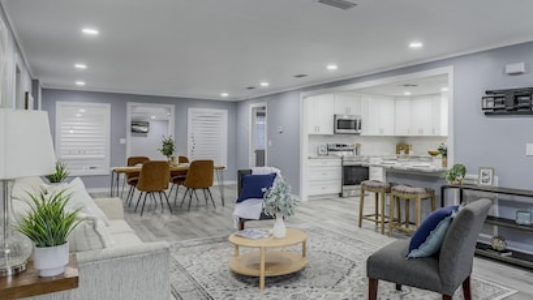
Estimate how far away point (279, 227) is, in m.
3.477
